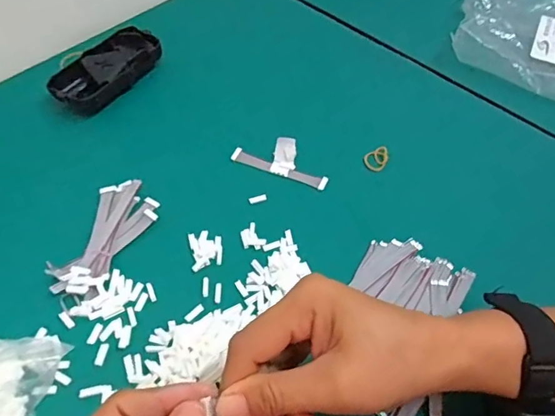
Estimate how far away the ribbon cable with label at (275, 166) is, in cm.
41.5
